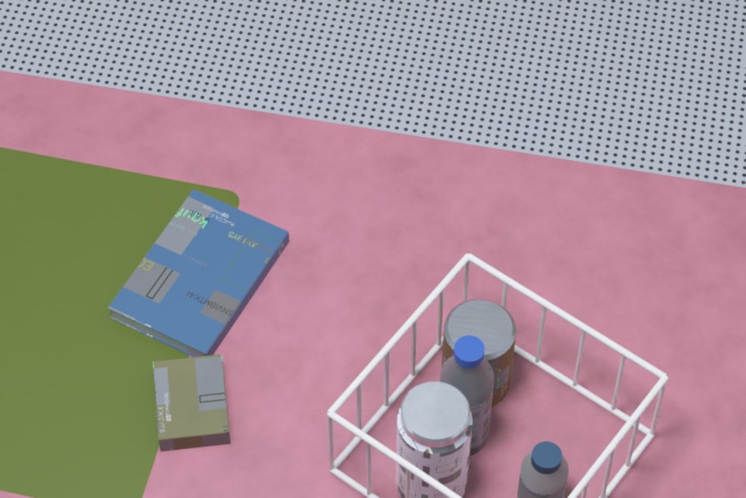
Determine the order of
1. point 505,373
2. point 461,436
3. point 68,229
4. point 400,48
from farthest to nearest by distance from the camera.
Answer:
point 400,48, point 68,229, point 505,373, point 461,436

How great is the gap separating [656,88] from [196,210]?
1378mm

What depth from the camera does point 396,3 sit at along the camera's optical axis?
3450mm

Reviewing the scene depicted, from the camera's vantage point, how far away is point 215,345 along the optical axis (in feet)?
6.828

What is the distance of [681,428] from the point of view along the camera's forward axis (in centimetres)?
203.7

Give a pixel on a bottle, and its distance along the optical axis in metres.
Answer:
[543, 472], 1.911 metres

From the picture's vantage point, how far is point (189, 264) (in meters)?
2.128

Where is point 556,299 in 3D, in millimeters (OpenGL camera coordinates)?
(201, -56, -2127)

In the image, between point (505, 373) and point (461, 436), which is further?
point (505, 373)

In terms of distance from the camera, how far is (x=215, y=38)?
340.3cm

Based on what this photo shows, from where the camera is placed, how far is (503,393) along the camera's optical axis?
6.692ft

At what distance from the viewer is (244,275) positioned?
6.955ft

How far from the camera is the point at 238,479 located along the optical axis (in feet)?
6.571

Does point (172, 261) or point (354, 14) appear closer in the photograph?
point (172, 261)

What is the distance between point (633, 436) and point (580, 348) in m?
0.108

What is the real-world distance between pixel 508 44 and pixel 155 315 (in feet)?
4.766

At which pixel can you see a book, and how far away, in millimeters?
[199, 275], 2120 millimeters

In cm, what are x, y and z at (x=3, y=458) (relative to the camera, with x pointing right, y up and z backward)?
(-38.4, -21.8, -201.6)

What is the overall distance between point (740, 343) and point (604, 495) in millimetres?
251
